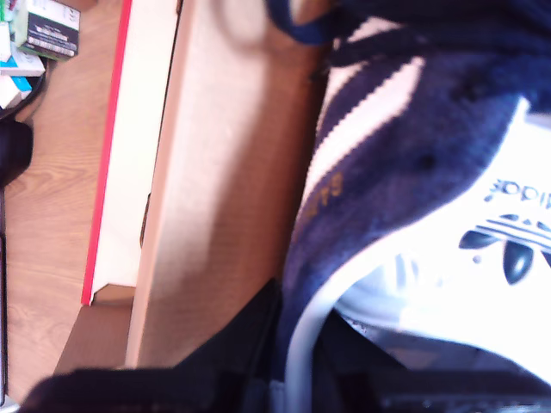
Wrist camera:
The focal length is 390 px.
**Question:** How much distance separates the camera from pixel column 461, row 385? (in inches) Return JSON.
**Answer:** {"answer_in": 2.2}

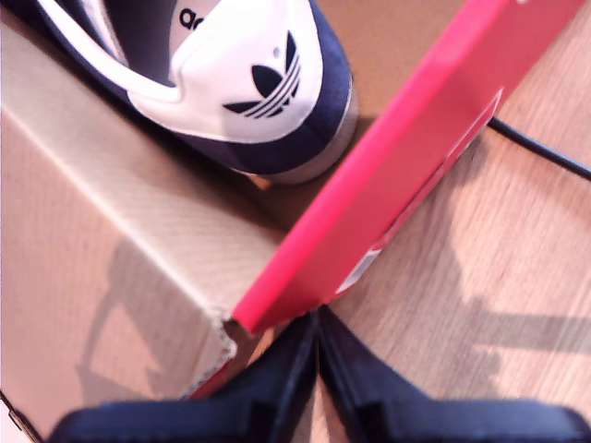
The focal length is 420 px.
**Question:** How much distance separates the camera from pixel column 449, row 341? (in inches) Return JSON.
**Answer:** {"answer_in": 7.0}

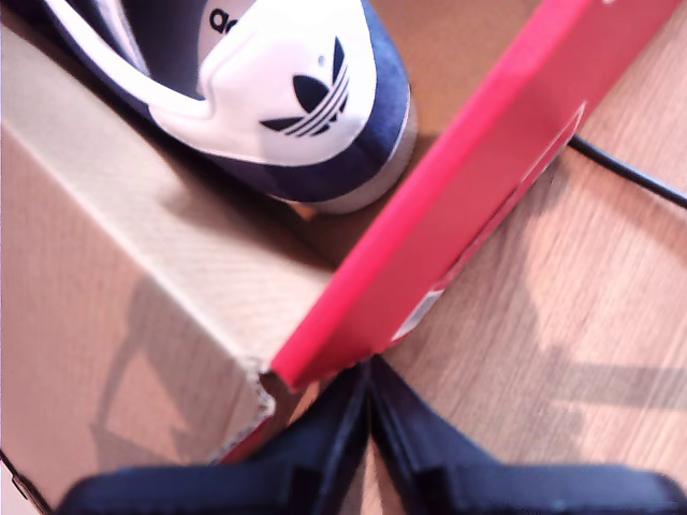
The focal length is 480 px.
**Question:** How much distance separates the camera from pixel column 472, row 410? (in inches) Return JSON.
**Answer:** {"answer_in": 7.2}

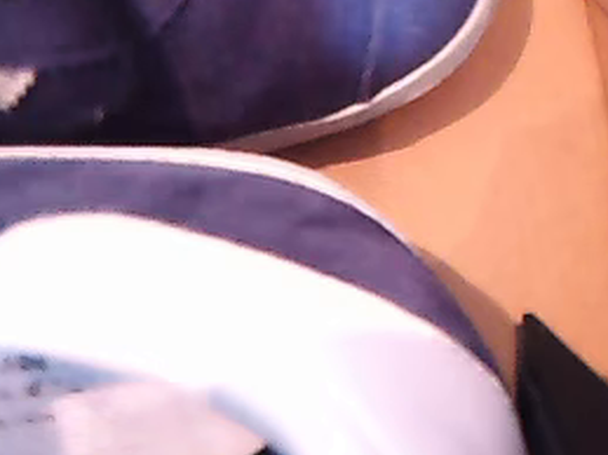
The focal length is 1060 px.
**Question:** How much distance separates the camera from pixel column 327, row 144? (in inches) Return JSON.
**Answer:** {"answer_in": 9.2}

